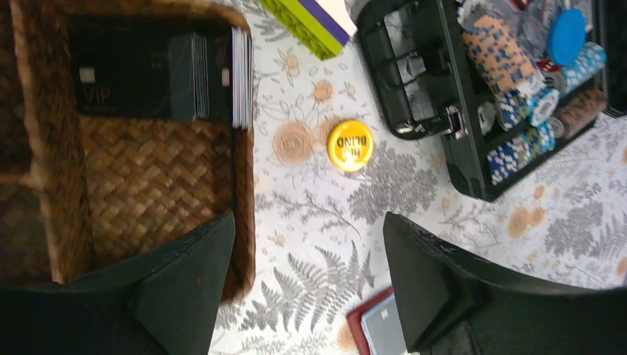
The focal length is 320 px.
* **required lateral move for the red wallet:** Right
* **fingertips to the wicker basket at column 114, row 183:** 7 inches
